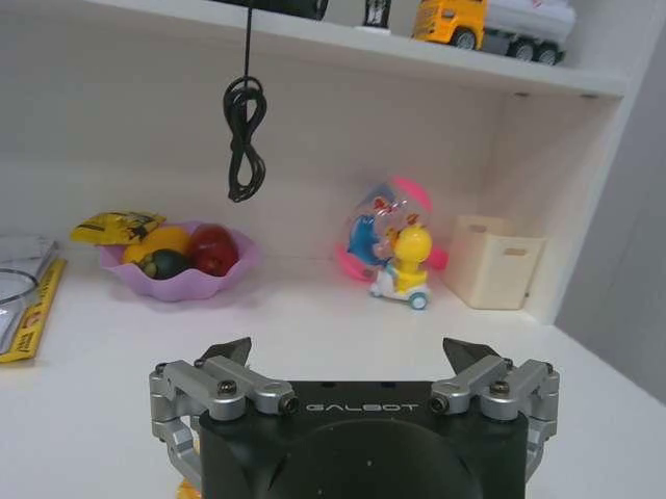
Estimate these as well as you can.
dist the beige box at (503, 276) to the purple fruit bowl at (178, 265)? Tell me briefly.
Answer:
About 17.8 in apart.
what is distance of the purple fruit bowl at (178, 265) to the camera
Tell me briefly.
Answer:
The camera is 20.2 in from the purple fruit bowl at (178, 265).
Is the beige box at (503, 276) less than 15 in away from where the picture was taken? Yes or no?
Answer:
no
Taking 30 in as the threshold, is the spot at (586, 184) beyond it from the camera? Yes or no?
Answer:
no
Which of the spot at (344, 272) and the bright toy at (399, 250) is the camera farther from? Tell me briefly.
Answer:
The spot at (344, 272) lies farther out.
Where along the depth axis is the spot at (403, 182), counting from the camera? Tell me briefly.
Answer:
Estimated at 24.6 in.
